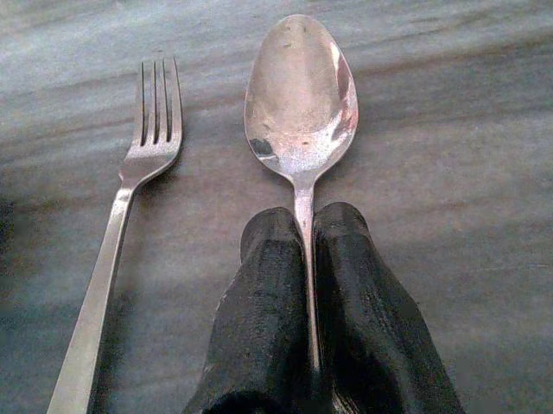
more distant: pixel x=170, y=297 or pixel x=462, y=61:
Pixel x=462, y=61.
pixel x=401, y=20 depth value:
148 millimeters.
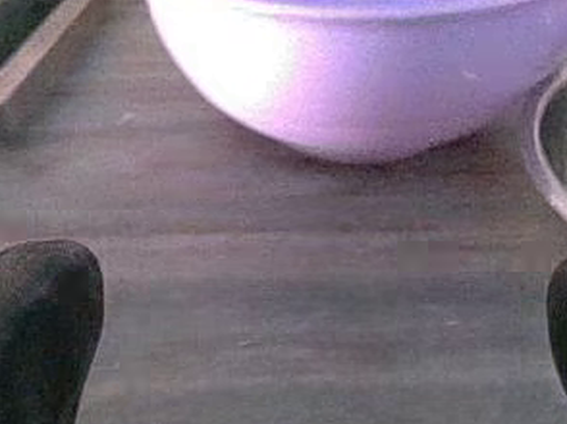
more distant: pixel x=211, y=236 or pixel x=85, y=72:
Pixel x=85, y=72.
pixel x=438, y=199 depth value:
224 millimeters.
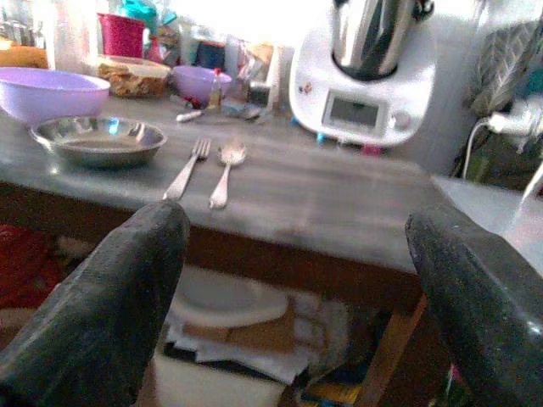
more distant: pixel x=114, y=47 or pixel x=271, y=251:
Pixel x=114, y=47.
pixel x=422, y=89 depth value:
681 millimeters.
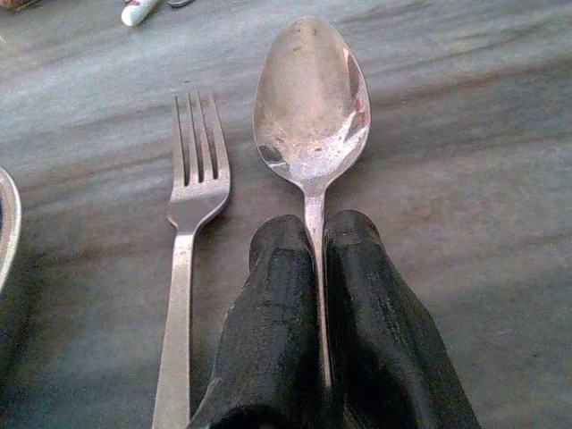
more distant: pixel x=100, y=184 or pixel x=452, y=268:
Pixel x=100, y=184.
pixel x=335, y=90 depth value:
127 millimeters.
